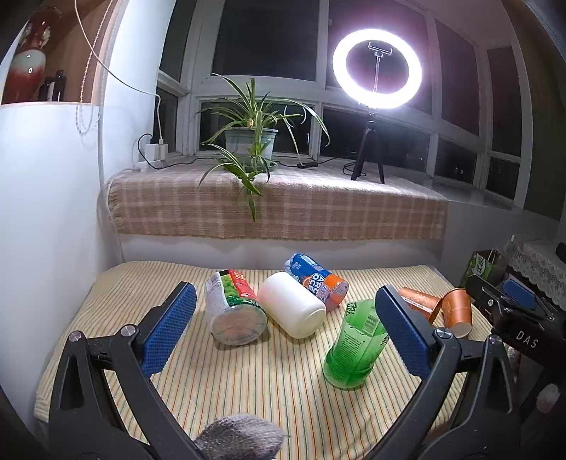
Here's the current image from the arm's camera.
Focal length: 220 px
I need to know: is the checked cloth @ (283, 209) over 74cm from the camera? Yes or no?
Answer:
No.
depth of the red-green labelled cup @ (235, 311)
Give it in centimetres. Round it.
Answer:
25cm, roughly.
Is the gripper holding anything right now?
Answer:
No, its jaws are open and don't appear to be holding anything.
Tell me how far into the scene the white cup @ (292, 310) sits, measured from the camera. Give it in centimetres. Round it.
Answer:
Somewhere near 28cm.
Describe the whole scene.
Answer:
Several cup-like containers, most lying on their sides, are on a surface covered with a striped cloth. Behind it, a potted plant with long leaves and a lit ring light on a tripod stand on a ledge with a checked cover. Large windows behind them look dark, and black and blue gripper parts reach in from both sides.
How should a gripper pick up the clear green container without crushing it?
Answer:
Grip its sides gently and evenly.
